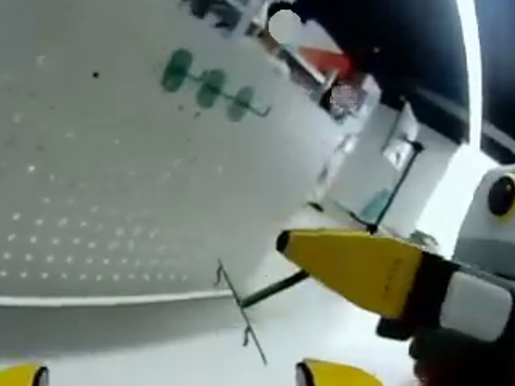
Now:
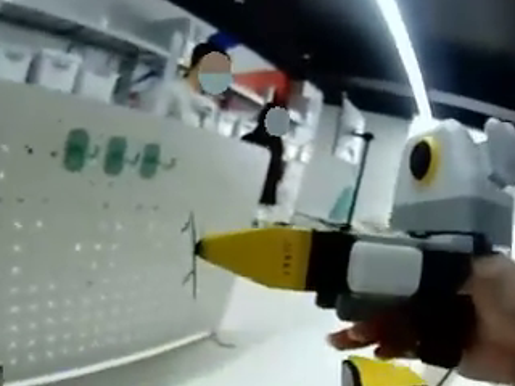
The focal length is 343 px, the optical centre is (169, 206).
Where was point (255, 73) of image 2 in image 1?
[320, 50]
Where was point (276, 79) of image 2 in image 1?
[339, 63]
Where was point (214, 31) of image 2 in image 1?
[293, 0]
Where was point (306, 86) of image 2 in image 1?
[368, 79]
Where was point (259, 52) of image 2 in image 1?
[330, 32]
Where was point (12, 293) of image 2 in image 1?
[62, 204]
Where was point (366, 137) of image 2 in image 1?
[415, 147]
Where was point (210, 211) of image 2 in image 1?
[274, 172]
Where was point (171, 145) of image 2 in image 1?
[261, 95]
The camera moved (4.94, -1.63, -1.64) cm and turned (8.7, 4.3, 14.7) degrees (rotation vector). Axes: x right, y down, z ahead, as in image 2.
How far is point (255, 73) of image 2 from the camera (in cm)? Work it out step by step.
In image 1: (320, 50)
Lens distortion: too large to triangulate
Depth ≈ 428.0 cm
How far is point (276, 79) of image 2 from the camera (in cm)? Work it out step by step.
In image 1: (339, 63)
Lens distortion: too large to triangulate
Depth ≈ 455.3 cm
